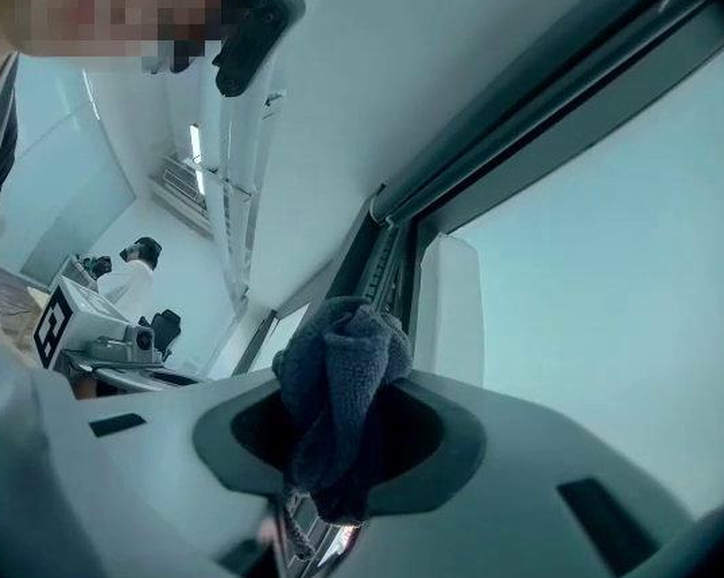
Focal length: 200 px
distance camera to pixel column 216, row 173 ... 78.2 centimeters
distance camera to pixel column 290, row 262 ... 84.3 centimeters
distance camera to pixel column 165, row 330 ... 248.5 centimeters
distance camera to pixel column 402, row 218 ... 26.4 centimeters
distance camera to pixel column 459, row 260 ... 27.1 centimeters
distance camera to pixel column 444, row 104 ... 22.0 centimeters
